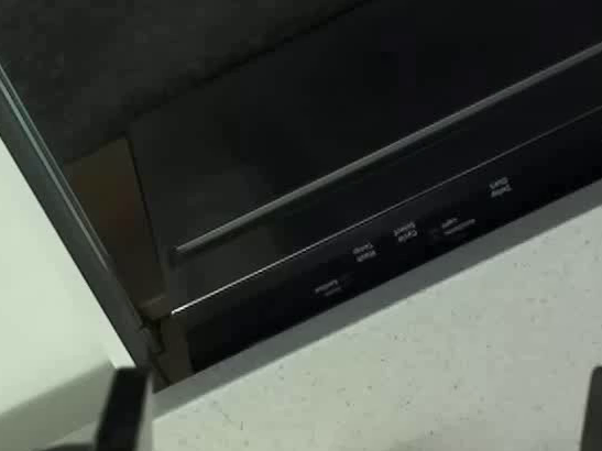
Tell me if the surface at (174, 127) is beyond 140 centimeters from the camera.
no
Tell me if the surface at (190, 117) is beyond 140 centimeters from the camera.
no
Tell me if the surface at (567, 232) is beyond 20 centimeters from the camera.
yes
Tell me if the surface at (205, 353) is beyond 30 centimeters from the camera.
yes
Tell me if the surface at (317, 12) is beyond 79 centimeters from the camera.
yes
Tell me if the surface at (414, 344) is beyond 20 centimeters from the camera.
yes
